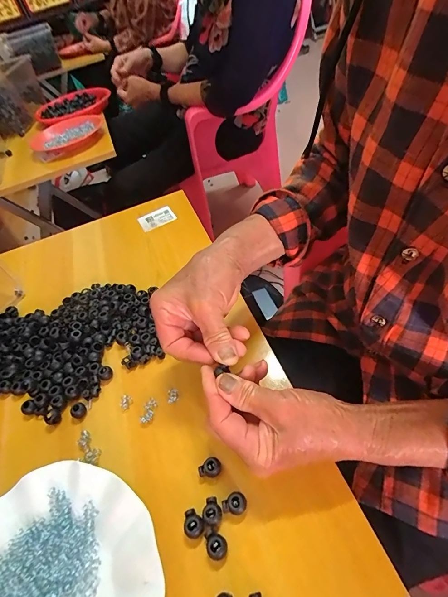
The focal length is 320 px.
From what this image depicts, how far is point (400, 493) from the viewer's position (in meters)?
0.306

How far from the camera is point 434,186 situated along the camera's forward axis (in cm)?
21.3

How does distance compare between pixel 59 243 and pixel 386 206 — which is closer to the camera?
pixel 386 206

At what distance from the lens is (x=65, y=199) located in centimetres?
118.9

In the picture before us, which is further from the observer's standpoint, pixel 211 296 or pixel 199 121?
pixel 199 121

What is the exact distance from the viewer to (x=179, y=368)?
0.356m

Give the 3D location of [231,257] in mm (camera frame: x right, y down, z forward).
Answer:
(7, -38, 302)

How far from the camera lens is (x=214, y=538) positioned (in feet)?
0.806

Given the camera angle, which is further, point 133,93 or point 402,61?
point 133,93

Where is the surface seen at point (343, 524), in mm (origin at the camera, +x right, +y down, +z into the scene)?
(91, 172, 246)

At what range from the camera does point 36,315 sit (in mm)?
432

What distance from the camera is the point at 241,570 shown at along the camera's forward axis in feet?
0.780

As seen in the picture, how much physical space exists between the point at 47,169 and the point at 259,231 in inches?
26.80

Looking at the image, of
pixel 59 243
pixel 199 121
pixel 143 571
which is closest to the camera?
pixel 143 571

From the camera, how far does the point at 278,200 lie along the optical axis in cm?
35.1

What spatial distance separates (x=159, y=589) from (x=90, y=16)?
7.057 ft

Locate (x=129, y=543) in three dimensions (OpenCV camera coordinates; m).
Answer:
(-0.073, 0.188, 0.248)

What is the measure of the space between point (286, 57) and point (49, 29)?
4.790 feet

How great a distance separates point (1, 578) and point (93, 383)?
0.165m

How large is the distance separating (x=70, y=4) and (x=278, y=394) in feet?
8.989

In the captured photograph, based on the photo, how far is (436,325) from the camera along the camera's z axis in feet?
0.953

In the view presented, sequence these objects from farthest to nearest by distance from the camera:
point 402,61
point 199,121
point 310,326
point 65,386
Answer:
point 199,121 > point 310,326 > point 65,386 > point 402,61

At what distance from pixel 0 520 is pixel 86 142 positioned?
788 mm
